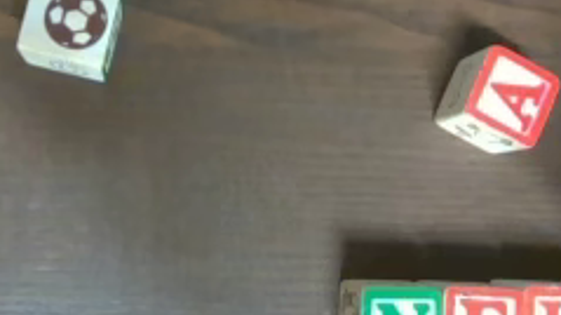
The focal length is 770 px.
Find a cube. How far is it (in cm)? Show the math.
Location: (498, 99)
Edge pixels: (452, 77), (544, 124)
Size in pixels = √((544 − 452)² + (124 − 77)²) = 103 px
True size ≈ 3.8 cm
Depth = focal length × true size ÷ size in pixels = 770 × 3.8 ÷ 103 = 28.4 cm
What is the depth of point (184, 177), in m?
0.291
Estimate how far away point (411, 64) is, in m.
0.308
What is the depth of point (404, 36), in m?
0.309
